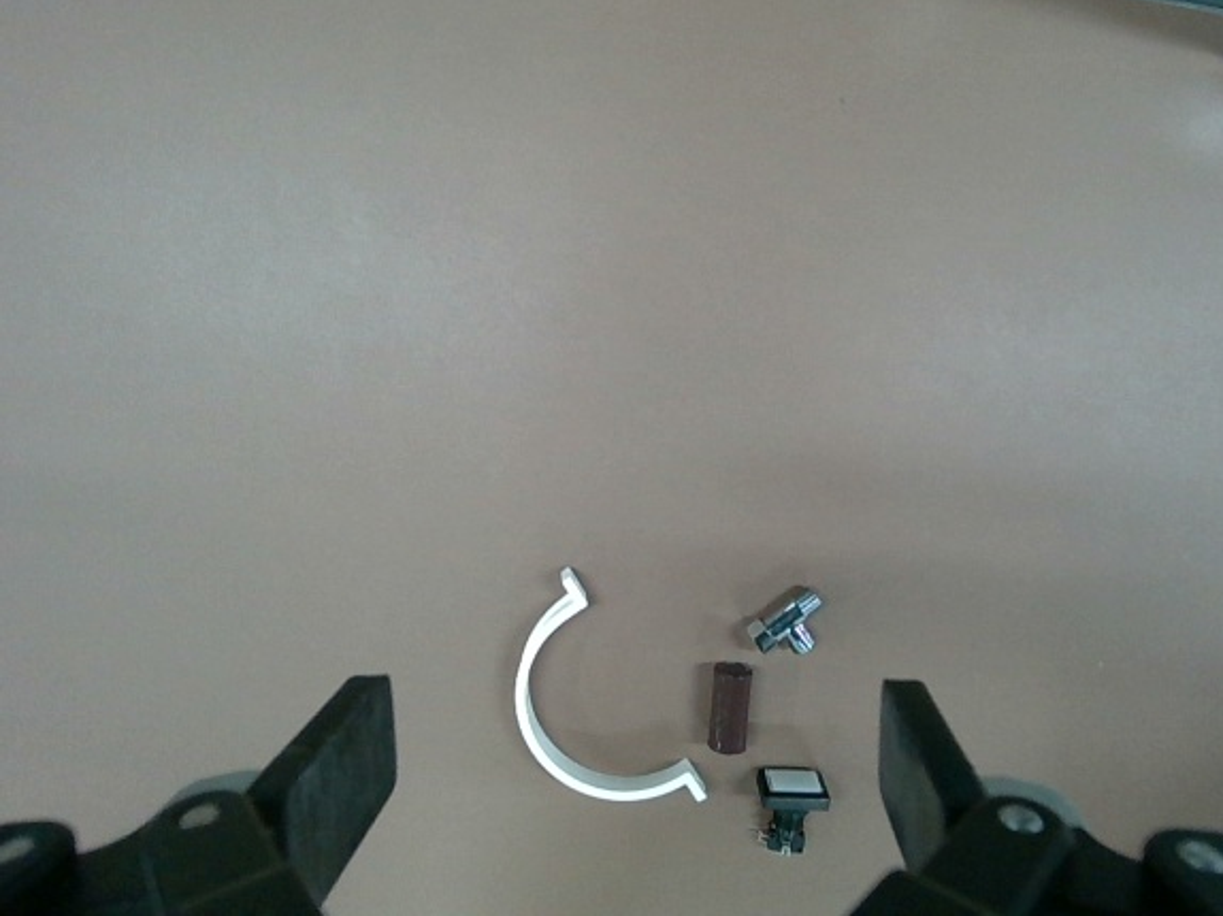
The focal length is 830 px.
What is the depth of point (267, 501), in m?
0.591
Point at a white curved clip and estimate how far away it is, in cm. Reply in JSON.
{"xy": [604, 787], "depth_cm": 61.0}
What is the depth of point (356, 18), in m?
0.577
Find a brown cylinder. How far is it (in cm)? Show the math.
Pixel: (731, 687)
Endpoints: (726, 753), (733, 664)
Apparent size = √((733 - 726)² + (753 - 664)²) = 89 px
True size ≈ 6.6 cm
Depth = focal length · true size / apparent size = 830 · 6.6 / 89 = 61.6 cm
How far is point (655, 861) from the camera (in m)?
0.635
